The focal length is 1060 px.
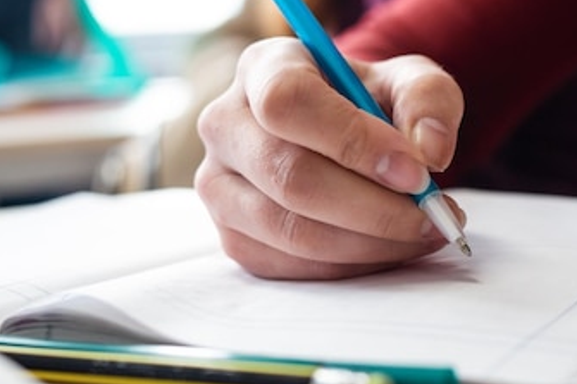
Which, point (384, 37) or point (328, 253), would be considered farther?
point (384, 37)

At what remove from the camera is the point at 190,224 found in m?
0.60

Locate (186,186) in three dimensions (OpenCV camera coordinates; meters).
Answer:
(-0.06, 0.00, 0.61)

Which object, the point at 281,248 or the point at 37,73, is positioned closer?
the point at 281,248

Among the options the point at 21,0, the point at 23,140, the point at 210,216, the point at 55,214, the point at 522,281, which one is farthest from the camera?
the point at 21,0

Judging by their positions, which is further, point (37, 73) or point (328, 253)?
point (37, 73)

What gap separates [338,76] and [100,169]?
76 cm

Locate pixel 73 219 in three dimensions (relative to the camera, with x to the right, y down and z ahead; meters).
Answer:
(-0.13, 0.02, 0.65)

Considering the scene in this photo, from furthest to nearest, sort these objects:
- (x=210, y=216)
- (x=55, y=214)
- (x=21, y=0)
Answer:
1. (x=21, y=0)
2. (x=55, y=214)
3. (x=210, y=216)

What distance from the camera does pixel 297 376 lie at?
294mm

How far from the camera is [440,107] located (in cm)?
42

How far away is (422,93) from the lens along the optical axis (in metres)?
0.42

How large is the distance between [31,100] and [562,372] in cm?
115

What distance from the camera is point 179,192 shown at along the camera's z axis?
698mm

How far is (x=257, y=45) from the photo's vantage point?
19.0 inches

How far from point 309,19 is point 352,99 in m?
0.04

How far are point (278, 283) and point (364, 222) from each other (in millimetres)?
45

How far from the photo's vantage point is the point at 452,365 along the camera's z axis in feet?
1.01

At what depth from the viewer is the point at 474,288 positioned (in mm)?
383

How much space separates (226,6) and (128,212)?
0.71m

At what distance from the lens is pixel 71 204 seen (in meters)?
0.70

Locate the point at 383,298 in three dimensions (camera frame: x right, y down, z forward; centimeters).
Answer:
(3, 4, 38)

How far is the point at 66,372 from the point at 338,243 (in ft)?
0.41
